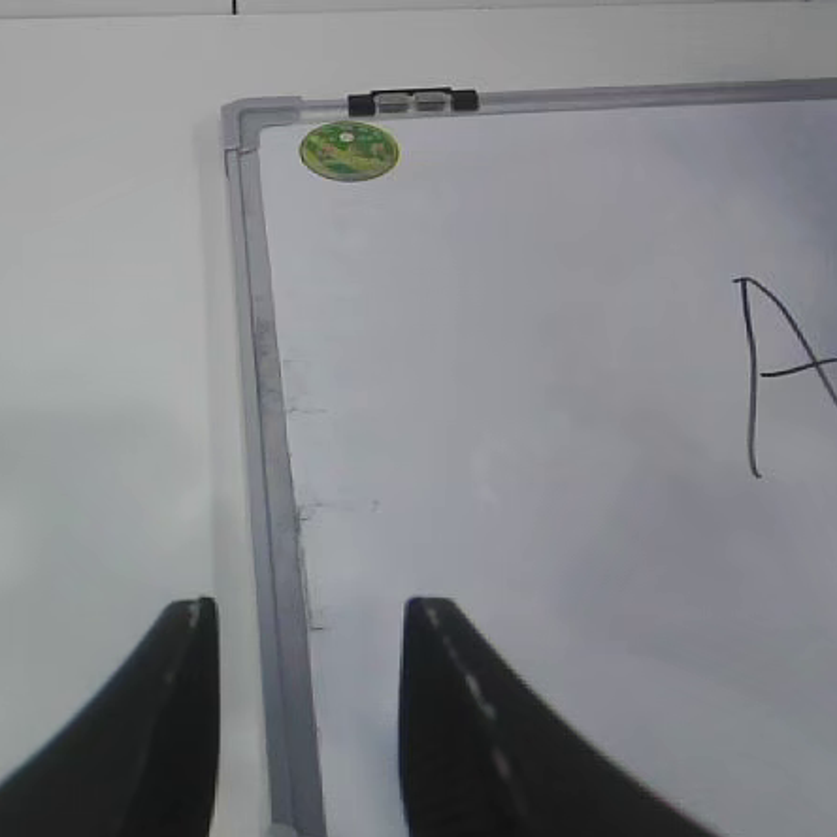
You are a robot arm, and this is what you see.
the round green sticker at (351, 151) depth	508 mm.
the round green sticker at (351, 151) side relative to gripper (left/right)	Right.
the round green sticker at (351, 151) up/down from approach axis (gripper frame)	Up 31 mm.
